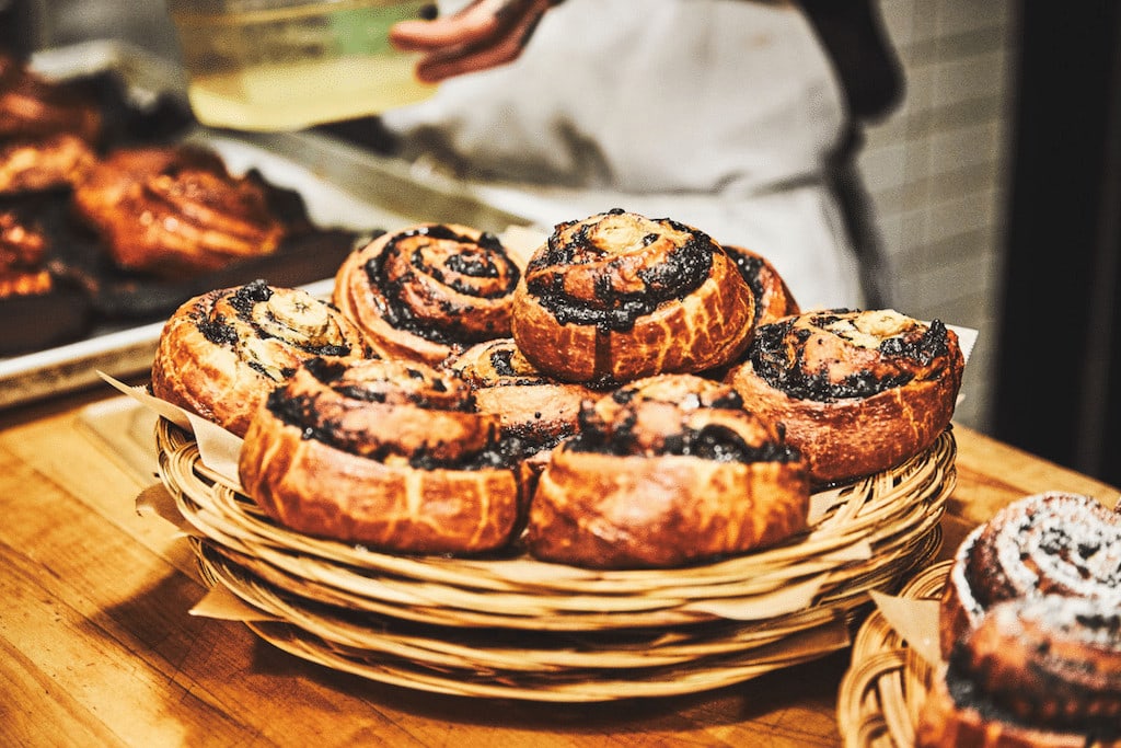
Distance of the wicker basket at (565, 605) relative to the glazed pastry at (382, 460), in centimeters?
8.1 cm
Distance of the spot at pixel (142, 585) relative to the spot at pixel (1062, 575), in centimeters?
36.3 cm
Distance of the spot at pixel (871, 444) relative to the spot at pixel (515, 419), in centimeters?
13.6 cm
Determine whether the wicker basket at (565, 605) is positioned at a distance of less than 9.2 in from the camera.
no
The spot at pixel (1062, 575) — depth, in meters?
0.519 m
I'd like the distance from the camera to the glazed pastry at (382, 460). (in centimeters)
55.1 cm
